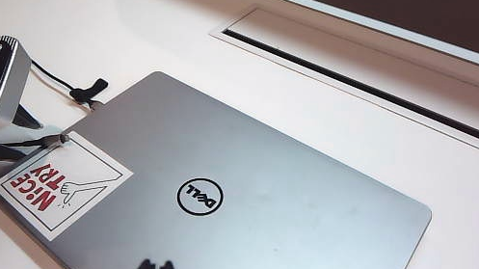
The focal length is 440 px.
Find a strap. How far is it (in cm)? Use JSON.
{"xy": [81, 93], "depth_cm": 51.0}
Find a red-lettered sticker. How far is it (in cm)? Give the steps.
Position in the image: (60, 184)
Edge pixels: (19, 213), (98, 149)
Size in pixels = sqrt((98 - 19)^2 + (213 - 149)^2) = 102 px
Real size ≈ 9.1 cm
Depth = focal length * real size / size in pixels = 440 * 9.1 / 102 = 39.3 cm
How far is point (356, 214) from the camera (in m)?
0.369
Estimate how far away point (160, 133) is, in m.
0.445
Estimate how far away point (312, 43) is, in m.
0.604
